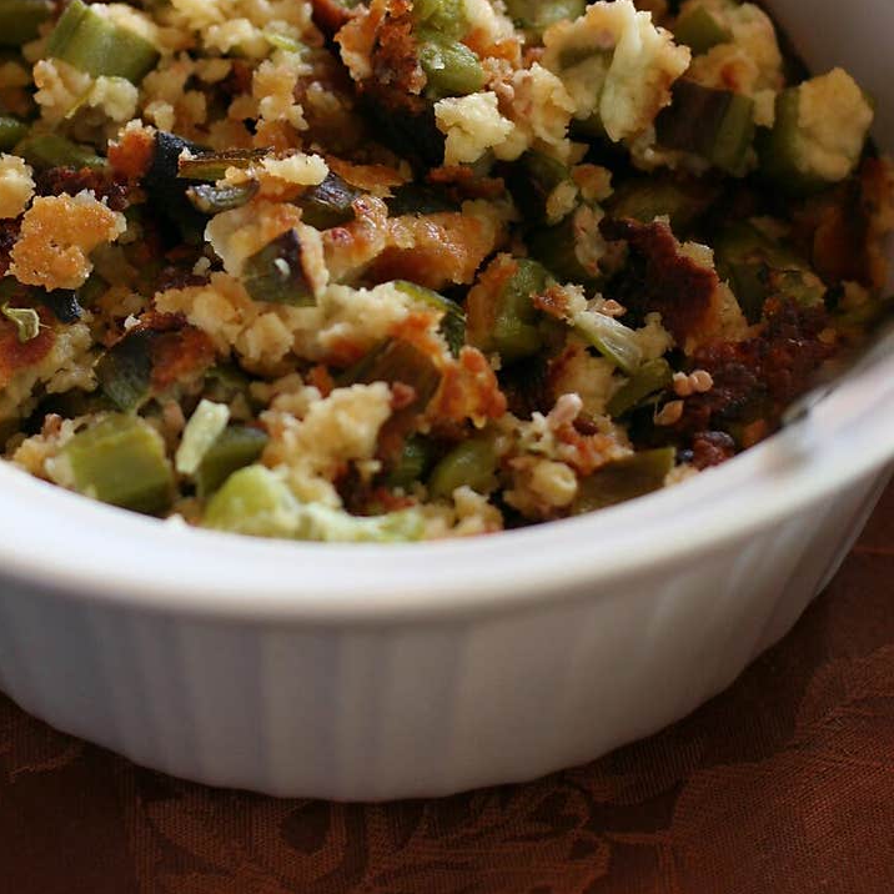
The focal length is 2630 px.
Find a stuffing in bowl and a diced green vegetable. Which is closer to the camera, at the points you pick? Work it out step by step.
Stuffing in bowl: at (350, 196), depth ≈ 40.7 cm
Diced green vegetable: at (296, 516), depth ≈ 36.9 cm
Depths: 36.9 < 40.7
Closer to the camera: diced green vegetable
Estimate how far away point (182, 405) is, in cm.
39.3
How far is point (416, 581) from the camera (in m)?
0.343
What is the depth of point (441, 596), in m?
0.341
